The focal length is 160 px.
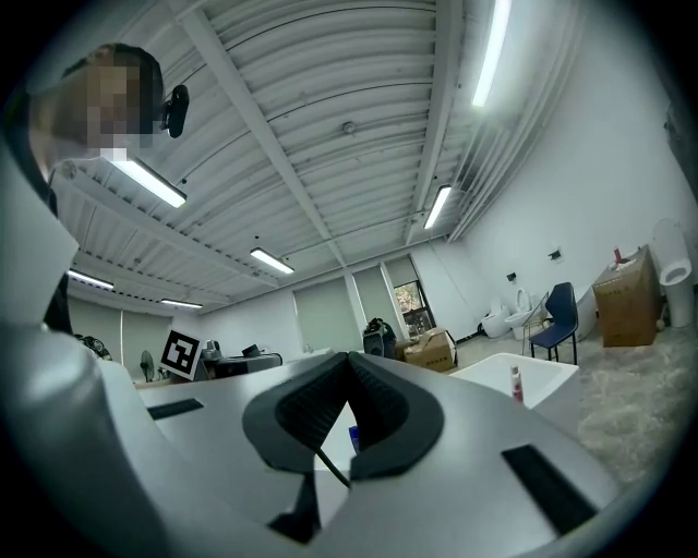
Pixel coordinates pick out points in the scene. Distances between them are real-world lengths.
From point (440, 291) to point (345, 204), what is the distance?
2947 millimetres

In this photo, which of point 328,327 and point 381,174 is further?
point 328,327

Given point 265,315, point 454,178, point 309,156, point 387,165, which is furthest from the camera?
point 265,315

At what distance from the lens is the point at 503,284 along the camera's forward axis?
2802 millimetres

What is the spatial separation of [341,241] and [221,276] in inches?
106.86

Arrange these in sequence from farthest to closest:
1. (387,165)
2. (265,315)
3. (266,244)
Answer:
1. (265,315)
2. (266,244)
3. (387,165)

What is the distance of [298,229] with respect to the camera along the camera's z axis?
8.402ft

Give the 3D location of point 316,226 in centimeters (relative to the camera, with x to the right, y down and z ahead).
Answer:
(-52.9, -71.5, 234.1)

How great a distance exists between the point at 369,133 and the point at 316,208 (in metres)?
1.225

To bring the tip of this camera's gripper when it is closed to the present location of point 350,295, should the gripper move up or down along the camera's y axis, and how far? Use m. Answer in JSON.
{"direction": "down", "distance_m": 0.457}

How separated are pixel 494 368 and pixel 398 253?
135.84 inches

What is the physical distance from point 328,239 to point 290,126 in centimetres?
176.9

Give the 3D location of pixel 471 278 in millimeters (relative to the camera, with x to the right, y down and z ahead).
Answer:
(2896, 85, 3561)

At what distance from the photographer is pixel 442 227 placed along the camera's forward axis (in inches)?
147.81

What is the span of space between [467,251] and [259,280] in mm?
5056

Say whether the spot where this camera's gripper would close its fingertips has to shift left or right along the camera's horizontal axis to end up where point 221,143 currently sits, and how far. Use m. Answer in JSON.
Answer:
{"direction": "left", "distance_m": 1.167}

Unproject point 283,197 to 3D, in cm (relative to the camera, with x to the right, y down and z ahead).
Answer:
(-88.1, -97.3, 189.1)

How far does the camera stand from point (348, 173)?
1847 millimetres

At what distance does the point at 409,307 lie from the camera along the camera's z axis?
12.851 feet

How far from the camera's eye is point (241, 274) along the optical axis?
9.283 ft

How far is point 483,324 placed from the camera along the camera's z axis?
281.2cm

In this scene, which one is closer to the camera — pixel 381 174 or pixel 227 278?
pixel 381 174

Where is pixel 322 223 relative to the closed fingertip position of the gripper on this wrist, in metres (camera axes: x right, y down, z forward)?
(-0.462, -0.833, 2.341)

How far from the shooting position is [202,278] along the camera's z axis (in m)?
2.829

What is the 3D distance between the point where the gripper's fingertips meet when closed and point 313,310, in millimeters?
4169

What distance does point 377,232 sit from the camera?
3.366 m

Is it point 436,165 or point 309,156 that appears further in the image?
point 436,165
